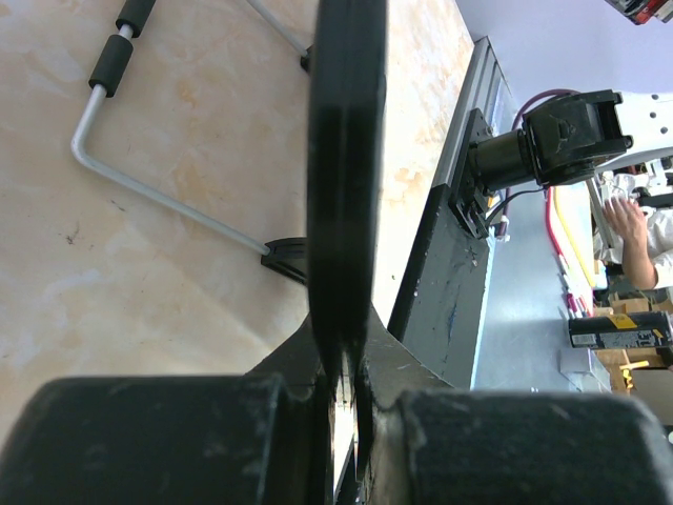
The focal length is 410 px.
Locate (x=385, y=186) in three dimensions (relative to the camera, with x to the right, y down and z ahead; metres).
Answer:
(0.037, -0.056, 0.349)

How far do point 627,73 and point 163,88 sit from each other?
772 mm

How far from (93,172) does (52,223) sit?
0.090ft

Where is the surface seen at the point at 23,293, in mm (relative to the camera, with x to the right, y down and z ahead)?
(-112, 14, 143)

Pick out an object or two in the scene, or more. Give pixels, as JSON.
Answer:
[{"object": "wire stand", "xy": [157, 195]}]

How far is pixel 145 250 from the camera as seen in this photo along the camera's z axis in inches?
7.07

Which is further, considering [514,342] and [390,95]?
[514,342]

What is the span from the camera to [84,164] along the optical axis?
0.540ft

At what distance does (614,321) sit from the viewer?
2.228ft

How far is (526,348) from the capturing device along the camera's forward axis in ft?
1.82

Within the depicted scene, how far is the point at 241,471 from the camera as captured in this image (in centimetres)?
3.6

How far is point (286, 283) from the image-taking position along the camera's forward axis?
24.1 centimetres

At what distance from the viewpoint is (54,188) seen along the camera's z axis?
15.6 centimetres

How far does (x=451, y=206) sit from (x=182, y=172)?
1.015ft

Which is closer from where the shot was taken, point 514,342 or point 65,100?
point 65,100

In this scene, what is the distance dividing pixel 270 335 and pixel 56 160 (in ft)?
0.42

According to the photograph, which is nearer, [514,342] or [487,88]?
[514,342]

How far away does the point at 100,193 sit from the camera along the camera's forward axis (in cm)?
16.9
